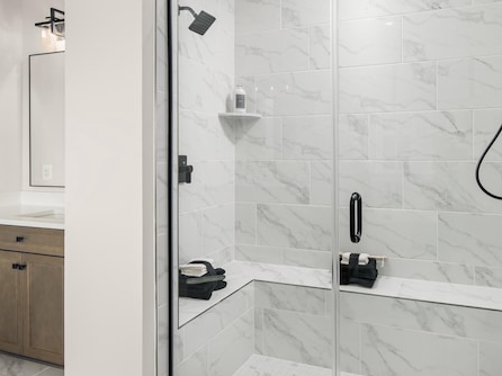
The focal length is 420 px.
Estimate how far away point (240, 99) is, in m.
1.67
